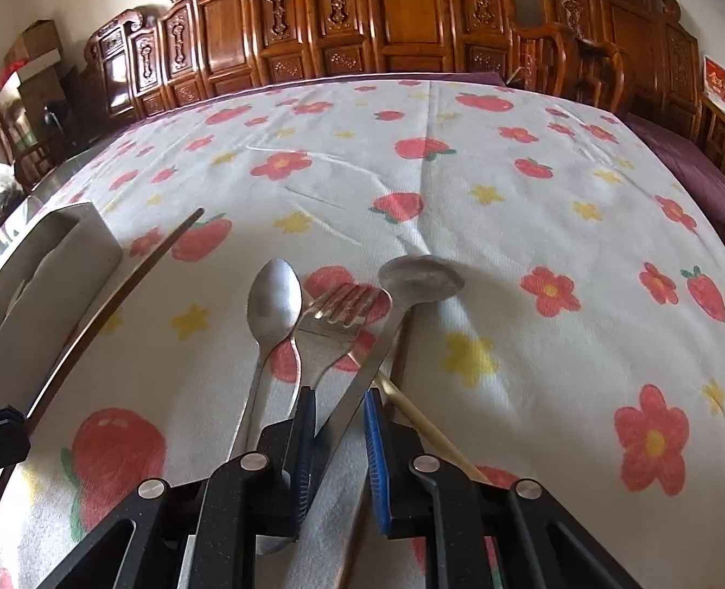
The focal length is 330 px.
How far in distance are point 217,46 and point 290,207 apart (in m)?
1.299

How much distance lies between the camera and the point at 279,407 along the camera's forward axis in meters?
0.133

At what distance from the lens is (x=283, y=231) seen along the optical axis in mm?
212

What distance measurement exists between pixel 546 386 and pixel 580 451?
0.034 meters

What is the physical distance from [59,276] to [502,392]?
0.908 feet

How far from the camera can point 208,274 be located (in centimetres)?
19.4

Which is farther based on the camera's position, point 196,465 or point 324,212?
point 324,212

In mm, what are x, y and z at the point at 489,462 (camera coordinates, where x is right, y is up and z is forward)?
(50, -63, 110)

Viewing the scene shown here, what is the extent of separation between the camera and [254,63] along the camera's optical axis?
100.3 cm

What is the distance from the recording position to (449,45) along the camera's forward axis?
844 mm

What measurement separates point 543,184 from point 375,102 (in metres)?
0.251

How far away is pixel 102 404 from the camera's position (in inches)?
5.41

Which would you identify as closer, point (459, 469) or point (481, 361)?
point (459, 469)

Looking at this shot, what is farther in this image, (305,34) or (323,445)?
(305,34)

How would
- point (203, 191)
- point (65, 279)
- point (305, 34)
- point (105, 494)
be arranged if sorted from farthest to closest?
point (305, 34), point (203, 191), point (65, 279), point (105, 494)

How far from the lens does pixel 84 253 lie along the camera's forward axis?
7.16 inches

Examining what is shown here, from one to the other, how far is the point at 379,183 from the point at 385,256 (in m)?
0.080

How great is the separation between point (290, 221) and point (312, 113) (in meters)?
0.240

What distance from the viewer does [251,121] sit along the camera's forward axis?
0.391 meters

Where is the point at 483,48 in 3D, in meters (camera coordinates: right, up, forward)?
(0.407, 0.807, 0.819)

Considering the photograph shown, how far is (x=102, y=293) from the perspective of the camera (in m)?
0.199

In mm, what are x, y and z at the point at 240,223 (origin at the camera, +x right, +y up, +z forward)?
(-87, 53, 226)

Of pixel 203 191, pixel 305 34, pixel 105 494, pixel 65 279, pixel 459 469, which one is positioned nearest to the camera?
pixel 459 469
